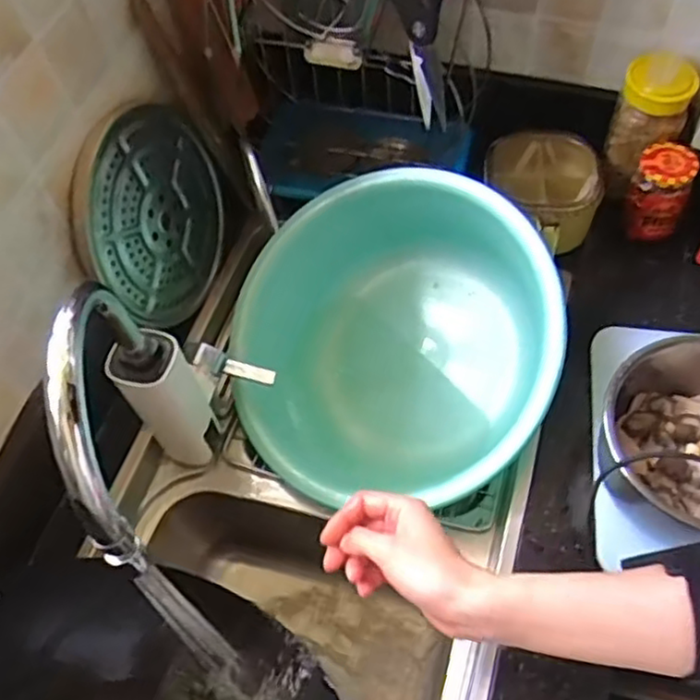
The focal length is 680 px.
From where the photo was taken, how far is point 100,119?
2.198ft

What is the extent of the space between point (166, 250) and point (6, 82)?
23.4 cm

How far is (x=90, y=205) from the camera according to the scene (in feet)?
2.253

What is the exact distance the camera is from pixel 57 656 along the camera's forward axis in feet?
1.684

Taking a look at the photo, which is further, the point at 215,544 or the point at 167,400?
the point at 215,544

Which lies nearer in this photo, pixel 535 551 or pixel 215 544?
pixel 535 551

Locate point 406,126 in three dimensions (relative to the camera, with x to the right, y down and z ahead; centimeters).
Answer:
(7.8, -29.7, 92.7)

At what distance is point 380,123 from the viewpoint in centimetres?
93.6

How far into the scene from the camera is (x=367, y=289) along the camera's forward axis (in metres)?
0.874

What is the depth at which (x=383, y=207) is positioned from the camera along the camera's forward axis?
80.0 cm

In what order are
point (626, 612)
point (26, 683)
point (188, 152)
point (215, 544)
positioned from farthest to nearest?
point (215, 544)
point (188, 152)
point (26, 683)
point (626, 612)

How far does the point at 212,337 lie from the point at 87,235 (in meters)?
0.289

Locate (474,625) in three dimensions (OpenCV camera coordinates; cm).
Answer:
(8.4, 18.7, 44.7)

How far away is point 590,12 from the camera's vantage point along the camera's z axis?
820 mm

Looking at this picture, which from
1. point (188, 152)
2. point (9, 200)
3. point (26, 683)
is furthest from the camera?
point (188, 152)

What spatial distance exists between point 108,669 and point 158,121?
20.89 inches

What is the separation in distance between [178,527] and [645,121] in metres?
0.750

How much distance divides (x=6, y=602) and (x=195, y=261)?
0.424m

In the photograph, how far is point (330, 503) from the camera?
29.05 inches

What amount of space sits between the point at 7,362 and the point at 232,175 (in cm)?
36.4

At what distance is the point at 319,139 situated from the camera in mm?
954

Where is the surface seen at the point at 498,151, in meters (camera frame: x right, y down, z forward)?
(0.187, -0.247, 0.859)

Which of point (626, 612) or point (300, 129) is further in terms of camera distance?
point (300, 129)
